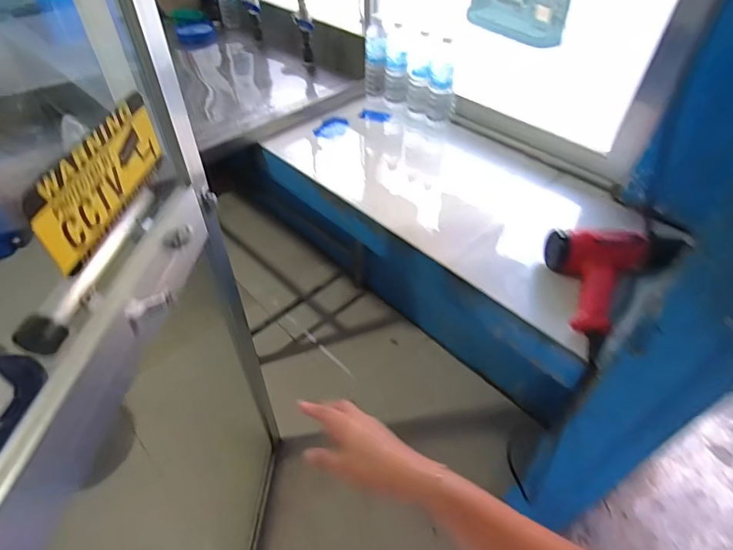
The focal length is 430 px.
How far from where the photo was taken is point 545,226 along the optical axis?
3.545ft

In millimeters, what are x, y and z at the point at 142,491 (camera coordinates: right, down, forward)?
(-705, 678, 1363)

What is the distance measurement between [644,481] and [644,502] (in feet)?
0.204

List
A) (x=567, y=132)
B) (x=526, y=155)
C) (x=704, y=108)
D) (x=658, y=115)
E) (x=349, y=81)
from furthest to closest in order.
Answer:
(x=349, y=81) > (x=526, y=155) > (x=567, y=132) > (x=658, y=115) > (x=704, y=108)

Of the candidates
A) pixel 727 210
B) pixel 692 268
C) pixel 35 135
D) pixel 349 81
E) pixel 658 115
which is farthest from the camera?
pixel 35 135

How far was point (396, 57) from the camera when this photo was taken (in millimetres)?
1072

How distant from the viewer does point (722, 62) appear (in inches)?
24.70

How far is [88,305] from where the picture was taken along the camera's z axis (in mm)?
496

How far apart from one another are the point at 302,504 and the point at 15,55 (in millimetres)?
2164

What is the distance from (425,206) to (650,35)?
702 mm

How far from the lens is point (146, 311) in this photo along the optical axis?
0.528 meters

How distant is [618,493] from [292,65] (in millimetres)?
1701

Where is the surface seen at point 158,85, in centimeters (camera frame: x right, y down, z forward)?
(-26.0, -23.7, 54.4)

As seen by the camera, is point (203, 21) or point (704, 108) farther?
point (203, 21)

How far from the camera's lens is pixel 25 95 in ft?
6.252

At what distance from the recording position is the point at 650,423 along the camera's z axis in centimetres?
57.8

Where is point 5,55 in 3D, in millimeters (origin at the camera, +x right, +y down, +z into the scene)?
(-1529, -932, 1839)

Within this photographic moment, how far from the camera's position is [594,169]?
0.907m

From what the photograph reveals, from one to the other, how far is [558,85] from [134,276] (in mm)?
864

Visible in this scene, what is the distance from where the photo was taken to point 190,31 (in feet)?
4.674

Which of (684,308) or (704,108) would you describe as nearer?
(684,308)

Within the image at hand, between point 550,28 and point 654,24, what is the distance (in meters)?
0.184
